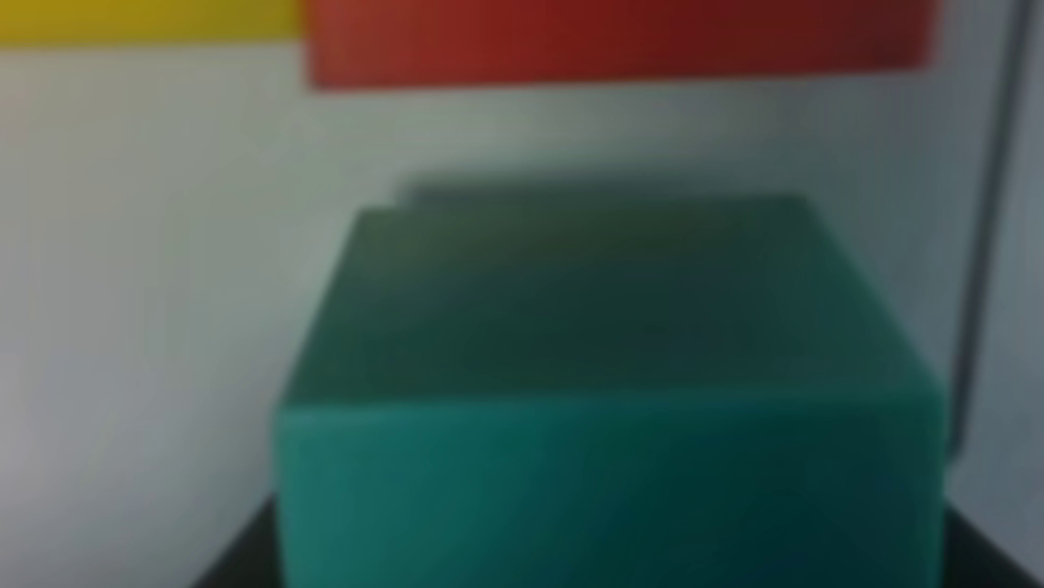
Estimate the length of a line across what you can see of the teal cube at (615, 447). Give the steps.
Real span: about 4.4 cm
Edge pixels: (277, 447), (942, 447)
Span in pixels = 942 - 277 = 665 px
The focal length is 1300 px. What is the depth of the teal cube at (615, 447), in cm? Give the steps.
Depth = focal length * real span / span in pixels = 1300 * 4.4 / 665 = 8.6 cm
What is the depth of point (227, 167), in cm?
11.6
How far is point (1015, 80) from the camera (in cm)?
12.3
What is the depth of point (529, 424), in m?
0.085
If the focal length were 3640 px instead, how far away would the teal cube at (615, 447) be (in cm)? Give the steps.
Depth = focal length * real span / span in pixels = 3640 * 4.4 / 665 = 24.1 cm
